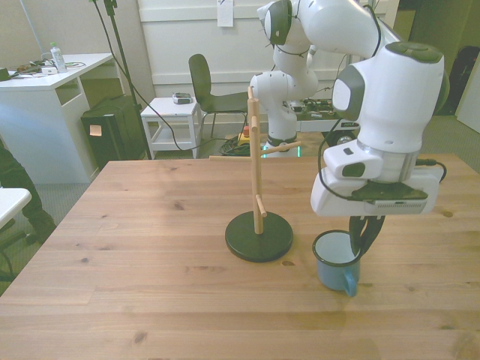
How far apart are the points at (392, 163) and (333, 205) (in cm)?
10.9
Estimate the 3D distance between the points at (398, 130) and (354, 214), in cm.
16.0
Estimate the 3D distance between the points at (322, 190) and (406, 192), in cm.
13.7
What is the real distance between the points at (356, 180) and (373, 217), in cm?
9.8
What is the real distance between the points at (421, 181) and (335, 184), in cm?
13.4
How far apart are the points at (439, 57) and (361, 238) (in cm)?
29.8
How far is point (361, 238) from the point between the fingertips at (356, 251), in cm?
4.3
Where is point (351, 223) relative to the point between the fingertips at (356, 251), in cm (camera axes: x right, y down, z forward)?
-1.9, -5.5, -2.5
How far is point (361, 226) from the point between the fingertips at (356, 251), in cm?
7.0
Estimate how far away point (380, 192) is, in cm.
46.1
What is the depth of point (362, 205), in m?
0.47
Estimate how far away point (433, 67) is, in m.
0.35
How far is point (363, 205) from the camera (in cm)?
46.8
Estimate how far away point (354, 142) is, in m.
0.46
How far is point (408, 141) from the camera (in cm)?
39.2
